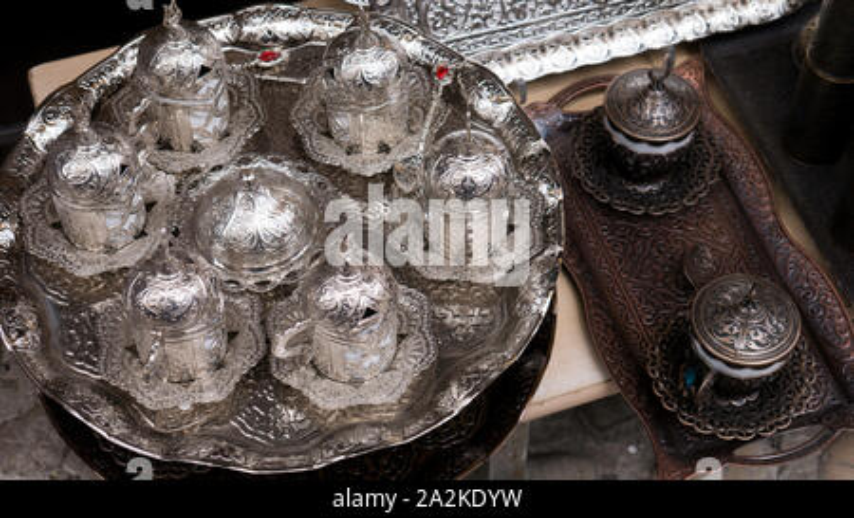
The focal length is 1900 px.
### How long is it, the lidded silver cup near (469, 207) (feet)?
My estimate is 0.3 ft.

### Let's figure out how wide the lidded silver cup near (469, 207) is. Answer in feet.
0.2 ft wide.

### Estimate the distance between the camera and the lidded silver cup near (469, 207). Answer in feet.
Looks like 3.9 ft.

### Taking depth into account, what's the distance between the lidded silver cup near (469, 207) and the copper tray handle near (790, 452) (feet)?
roughly 0.9 ft

